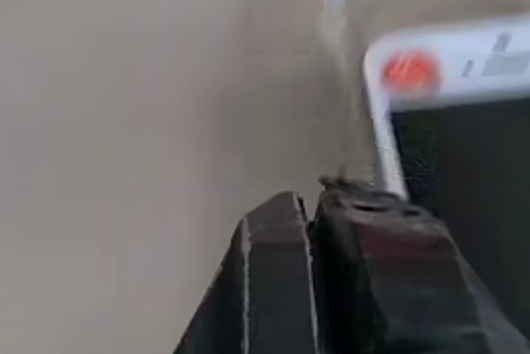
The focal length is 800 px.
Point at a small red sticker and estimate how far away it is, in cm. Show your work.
Location: (412, 71)
Endpoints: (382, 71), (438, 71)
Apparent size = 438 - 382 = 56 px
Real size: about 1.1 cm
Distance = focal length * real size / apparent size = 800 * 1.1 / 56 = 15.7 cm
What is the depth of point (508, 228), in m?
0.141
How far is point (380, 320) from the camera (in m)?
0.064
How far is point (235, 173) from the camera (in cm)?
15.9
